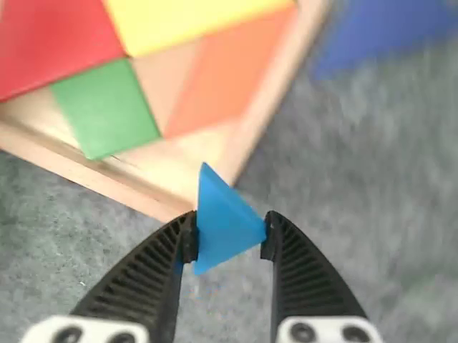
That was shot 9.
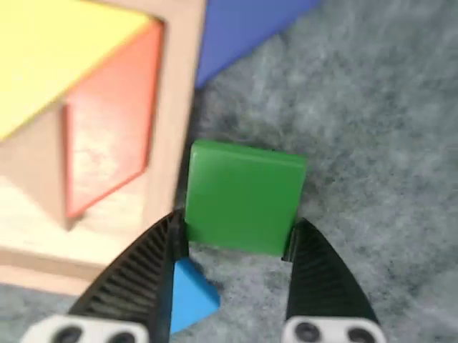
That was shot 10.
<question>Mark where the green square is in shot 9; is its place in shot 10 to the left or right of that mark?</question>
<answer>right</answer>
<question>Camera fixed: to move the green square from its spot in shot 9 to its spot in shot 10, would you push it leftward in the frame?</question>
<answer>no</answer>
